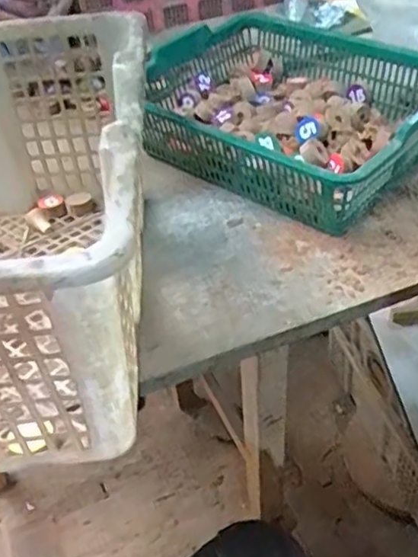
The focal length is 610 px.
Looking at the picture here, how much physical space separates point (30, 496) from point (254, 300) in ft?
3.032

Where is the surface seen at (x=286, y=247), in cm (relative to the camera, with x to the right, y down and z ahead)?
(6.6, -2.7, 51.9)

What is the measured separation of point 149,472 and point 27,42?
92.7 cm

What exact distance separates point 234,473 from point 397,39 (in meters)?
0.859

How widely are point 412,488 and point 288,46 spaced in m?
0.826

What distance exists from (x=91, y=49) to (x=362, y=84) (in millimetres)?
275

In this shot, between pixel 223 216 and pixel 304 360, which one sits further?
pixel 304 360

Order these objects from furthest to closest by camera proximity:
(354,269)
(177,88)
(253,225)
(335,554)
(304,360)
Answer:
(304,360) > (335,554) > (177,88) > (253,225) > (354,269)

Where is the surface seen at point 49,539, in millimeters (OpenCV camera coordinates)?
(-300, 489, 1150)

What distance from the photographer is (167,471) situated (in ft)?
4.024

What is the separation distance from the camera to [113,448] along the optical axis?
35.6 centimetres

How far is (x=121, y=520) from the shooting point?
1.167 metres

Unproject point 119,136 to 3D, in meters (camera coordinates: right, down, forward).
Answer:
(-0.047, -0.075, 0.326)

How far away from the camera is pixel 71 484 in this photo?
4.012 feet

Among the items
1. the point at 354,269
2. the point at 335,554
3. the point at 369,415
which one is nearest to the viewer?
the point at 354,269

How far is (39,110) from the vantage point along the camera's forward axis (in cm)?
56.8

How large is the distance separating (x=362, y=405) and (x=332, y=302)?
33.39 inches

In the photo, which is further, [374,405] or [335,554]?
[374,405]

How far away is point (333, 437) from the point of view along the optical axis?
1.236 metres

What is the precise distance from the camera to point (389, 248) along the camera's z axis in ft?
1.663

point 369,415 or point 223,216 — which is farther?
point 369,415

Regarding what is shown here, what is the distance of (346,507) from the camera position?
1.138 meters

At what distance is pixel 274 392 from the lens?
694 millimetres
